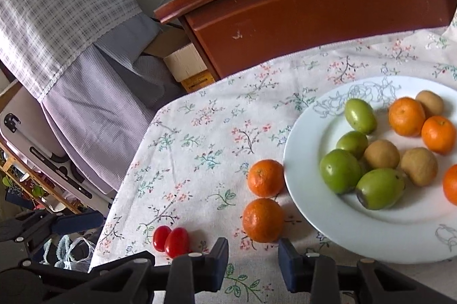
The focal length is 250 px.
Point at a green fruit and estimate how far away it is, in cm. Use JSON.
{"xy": [341, 172], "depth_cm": 16.7}
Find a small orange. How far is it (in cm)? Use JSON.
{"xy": [406, 111], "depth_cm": 16.9}
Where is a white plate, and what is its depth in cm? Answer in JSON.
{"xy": [423, 228], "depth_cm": 13.4}
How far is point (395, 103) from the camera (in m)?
0.178
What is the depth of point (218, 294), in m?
0.178
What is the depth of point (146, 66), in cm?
48.1
